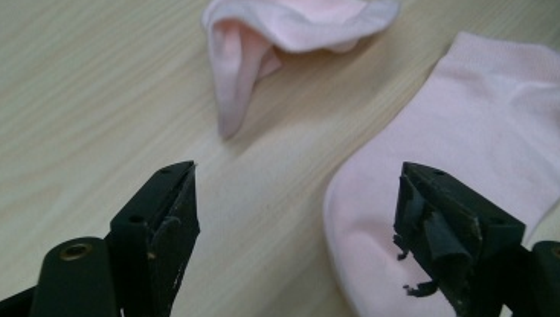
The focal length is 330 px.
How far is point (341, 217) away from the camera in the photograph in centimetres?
15.8

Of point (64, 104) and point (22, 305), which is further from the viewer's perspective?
point (64, 104)

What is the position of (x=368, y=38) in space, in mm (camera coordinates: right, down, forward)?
(54, -73, 207)

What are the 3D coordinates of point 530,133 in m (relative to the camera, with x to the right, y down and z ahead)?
(0.127, -0.013, 0.172)

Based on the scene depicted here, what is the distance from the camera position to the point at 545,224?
0.503 ft

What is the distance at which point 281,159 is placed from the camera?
173 mm

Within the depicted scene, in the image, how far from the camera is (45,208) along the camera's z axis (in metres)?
0.165

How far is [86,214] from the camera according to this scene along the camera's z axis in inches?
6.41

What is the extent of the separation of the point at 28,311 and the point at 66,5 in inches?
9.72

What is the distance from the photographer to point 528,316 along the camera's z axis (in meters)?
0.064

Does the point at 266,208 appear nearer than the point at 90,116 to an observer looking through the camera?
Yes

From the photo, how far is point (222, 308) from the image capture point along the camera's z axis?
142 millimetres

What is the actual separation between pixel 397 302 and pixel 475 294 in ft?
0.252

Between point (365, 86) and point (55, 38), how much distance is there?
8.09 inches

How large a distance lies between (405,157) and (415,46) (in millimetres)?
78

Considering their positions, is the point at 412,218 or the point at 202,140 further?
the point at 202,140

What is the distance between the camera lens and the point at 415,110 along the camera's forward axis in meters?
0.182

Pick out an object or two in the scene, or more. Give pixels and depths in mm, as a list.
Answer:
- flat sock (495,115): 179 mm
- crumpled sock (281,23): 165 mm
